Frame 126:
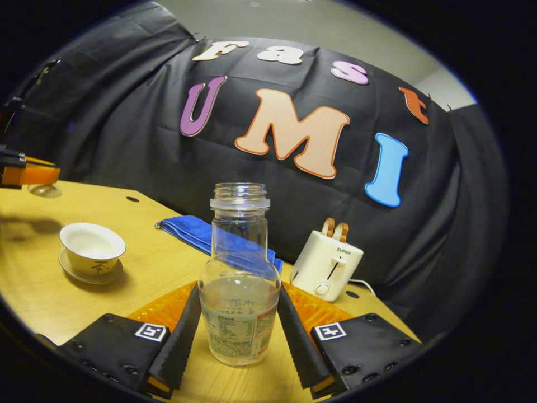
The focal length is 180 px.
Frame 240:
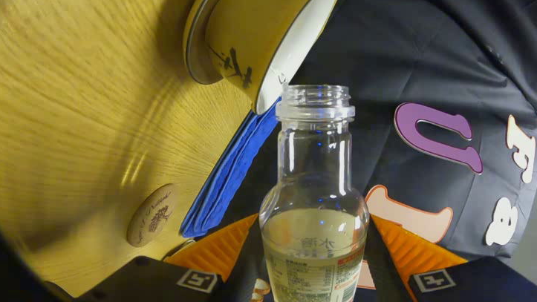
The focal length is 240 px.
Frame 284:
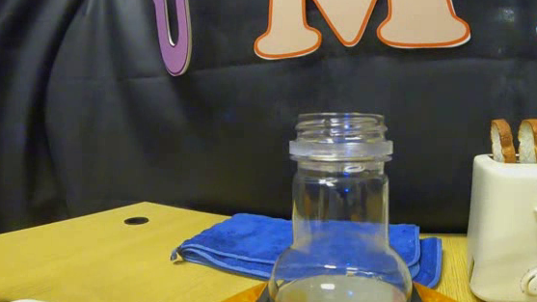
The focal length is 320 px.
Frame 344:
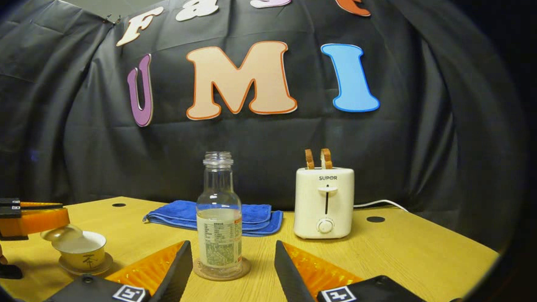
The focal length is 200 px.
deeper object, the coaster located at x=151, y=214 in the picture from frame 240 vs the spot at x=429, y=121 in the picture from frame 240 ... the spot at x=429, y=121 in the picture from frame 240
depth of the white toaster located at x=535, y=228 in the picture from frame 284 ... 7.4 inches
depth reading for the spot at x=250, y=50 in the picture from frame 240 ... 3.8 inches
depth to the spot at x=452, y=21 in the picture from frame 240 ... 25.9 inches
